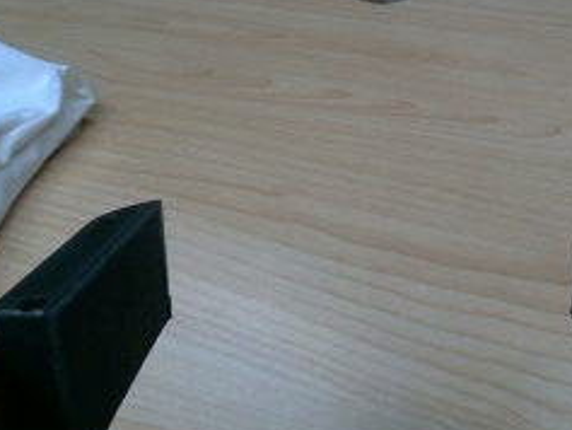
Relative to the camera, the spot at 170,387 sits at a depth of 17.8 cm.
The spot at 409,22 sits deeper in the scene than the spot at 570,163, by 12.8 cm.
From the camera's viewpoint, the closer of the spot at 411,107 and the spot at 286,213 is the spot at 286,213.
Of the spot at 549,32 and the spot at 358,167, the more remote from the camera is the spot at 549,32.
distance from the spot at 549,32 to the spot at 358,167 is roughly 20.3 cm
